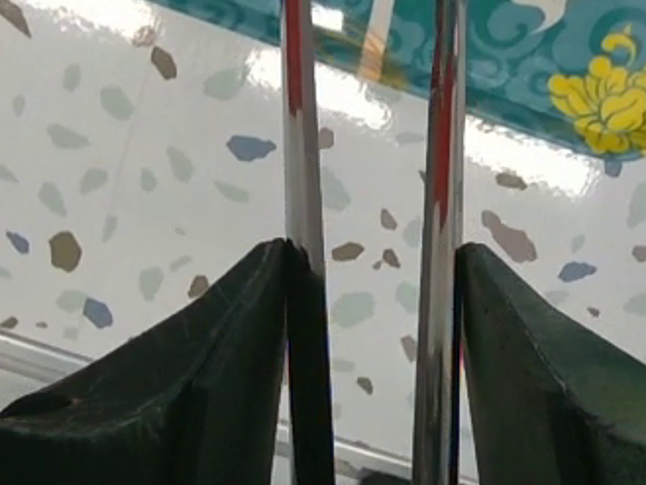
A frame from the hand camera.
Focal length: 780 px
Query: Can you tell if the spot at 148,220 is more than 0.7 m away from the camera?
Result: No
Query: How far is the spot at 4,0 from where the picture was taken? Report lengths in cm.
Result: I'd say 30.3 cm.
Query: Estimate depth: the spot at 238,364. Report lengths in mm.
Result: The spot at 238,364 sits about 96 mm away.
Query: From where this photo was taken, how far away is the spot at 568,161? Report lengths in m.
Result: That's 0.309 m.
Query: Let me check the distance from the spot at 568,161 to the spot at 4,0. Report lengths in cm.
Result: approx 23.4 cm
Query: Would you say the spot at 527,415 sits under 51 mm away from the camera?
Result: No
